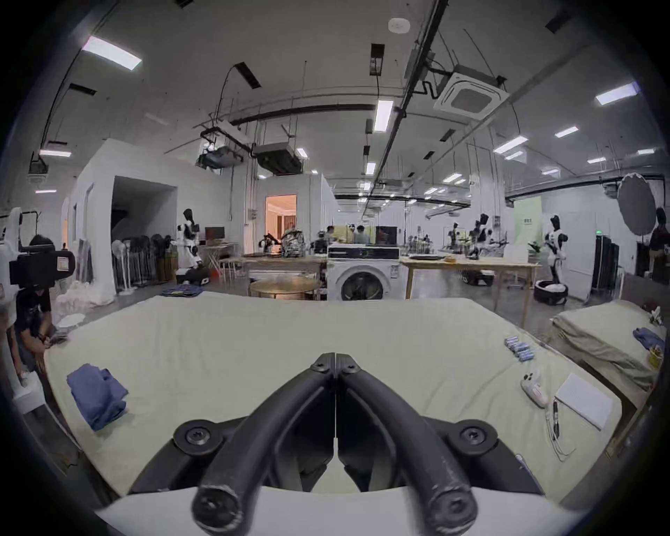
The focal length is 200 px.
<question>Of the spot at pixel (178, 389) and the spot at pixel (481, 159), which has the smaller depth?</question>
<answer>spot at pixel (178, 389)</answer>
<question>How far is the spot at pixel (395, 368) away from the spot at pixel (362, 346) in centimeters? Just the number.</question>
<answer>15.8</answer>
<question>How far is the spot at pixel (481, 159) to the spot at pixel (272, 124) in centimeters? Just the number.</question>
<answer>759.1</answer>
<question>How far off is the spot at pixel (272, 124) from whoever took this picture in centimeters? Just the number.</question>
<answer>597.4</answer>
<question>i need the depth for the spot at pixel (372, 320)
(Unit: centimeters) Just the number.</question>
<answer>86.3</answer>
